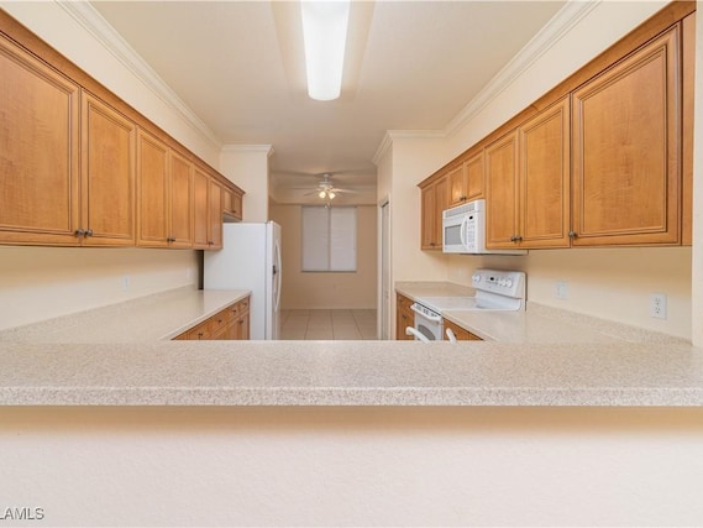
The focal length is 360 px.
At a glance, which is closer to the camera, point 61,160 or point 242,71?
point 61,160

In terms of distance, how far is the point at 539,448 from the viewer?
82 cm

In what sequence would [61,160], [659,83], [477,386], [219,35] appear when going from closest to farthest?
[477,386]
[659,83]
[61,160]
[219,35]

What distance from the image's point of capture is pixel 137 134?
216 cm

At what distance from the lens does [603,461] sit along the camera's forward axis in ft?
2.69

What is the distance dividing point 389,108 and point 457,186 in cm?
107

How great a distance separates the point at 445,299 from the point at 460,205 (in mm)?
805

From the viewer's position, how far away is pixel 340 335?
5.53 m

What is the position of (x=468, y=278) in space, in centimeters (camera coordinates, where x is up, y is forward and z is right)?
(-15, 360, 119)

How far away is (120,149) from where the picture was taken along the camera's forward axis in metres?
1.97

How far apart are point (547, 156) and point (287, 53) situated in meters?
1.89

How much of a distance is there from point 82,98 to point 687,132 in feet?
7.77

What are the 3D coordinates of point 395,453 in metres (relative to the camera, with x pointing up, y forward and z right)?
(-0.44, 0.83, 0.10)

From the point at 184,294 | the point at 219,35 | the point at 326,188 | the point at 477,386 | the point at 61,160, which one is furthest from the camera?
the point at 326,188

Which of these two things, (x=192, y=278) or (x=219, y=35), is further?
(x=192, y=278)

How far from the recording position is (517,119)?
2.15 metres

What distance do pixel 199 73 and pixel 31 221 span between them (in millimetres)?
1991

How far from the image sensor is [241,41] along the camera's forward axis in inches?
94.6

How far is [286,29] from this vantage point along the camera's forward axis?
2295mm

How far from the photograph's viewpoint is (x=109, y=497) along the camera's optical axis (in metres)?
0.82

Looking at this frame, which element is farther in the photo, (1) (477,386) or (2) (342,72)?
(2) (342,72)

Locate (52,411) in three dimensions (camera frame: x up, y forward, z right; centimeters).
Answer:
(-34, 83, -69)

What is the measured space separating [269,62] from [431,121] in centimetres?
192
